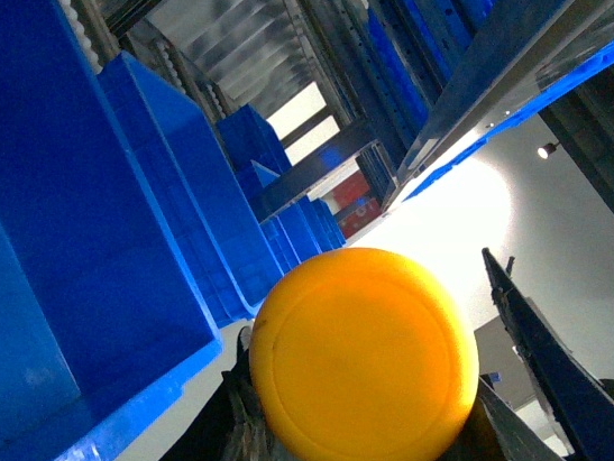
Who's closer to the camera, the surface at <70, 279> or the yellow button @ <365, 360>?
[a] the yellow button @ <365, 360>
[b] the surface at <70, 279>
a
What's the distance between the surface at <336, 333> and the yellow button @ <365, 360>?
0.6 cm
Find the depth of the surface at <333, 275>.
[a] 2.1 cm
[b] 13.8 cm
[c] 3.9 cm
[d] 7.3 cm
d
Which is farther out, the surface at <318, 453> or the surface at <20, 298>?
[a] the surface at <20, 298>
[b] the surface at <318, 453>
a
